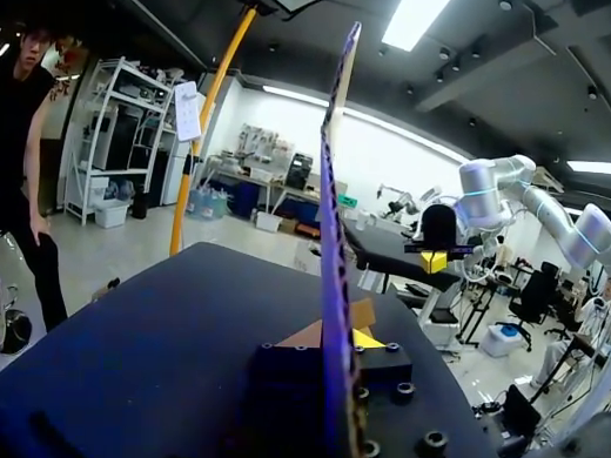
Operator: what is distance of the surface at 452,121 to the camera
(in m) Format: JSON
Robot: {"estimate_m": 4.06}
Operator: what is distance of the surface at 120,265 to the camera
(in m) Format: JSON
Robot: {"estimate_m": 1.66}
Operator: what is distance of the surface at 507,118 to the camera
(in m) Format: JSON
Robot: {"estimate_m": 3.01}
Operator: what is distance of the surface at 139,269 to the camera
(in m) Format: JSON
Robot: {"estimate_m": 1.74}
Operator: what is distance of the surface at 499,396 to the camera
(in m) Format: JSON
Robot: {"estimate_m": 1.14}
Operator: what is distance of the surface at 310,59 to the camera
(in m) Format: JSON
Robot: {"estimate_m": 4.03}
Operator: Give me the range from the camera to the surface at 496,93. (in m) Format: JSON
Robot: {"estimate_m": 2.56}
